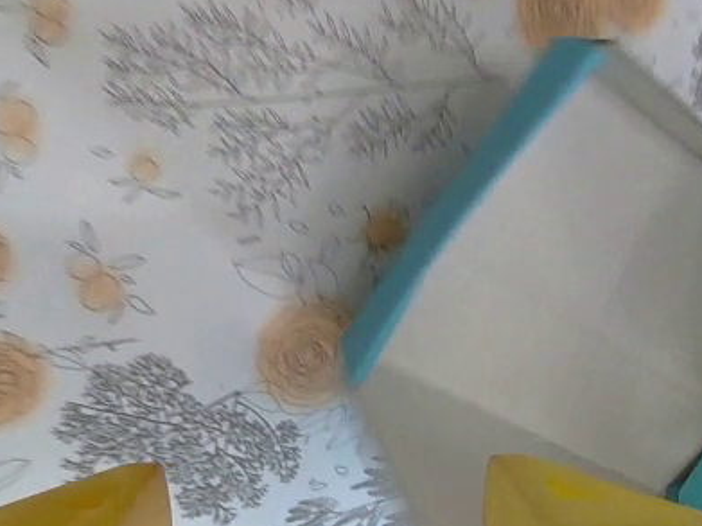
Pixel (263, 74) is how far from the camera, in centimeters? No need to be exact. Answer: 24 centimeters.
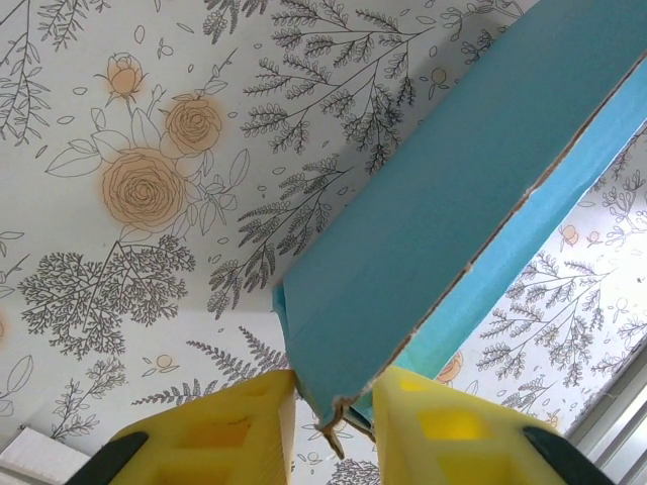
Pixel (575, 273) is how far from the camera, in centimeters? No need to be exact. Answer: 26 centimeters.
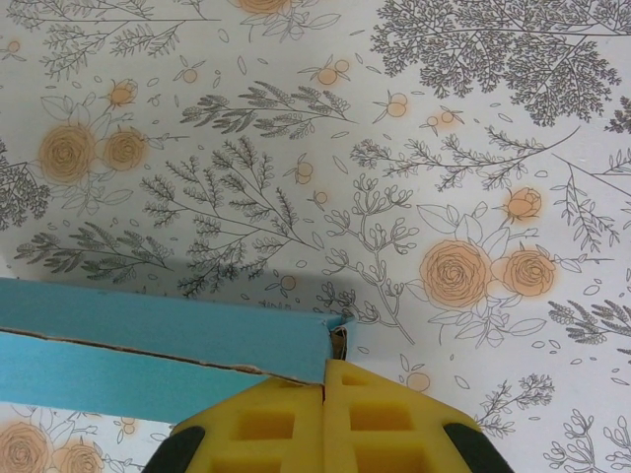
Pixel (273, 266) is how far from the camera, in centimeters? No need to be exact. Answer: 23 centimeters.
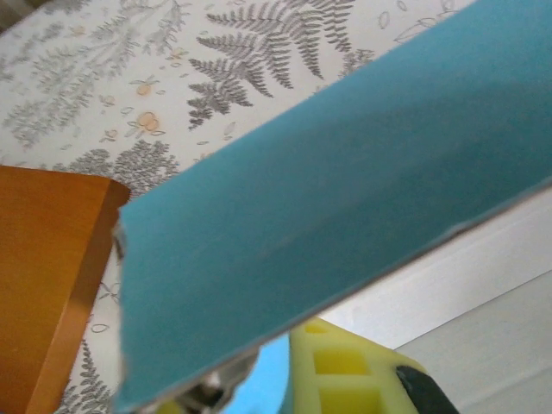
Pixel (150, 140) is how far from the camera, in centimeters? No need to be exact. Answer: 21 centimeters.
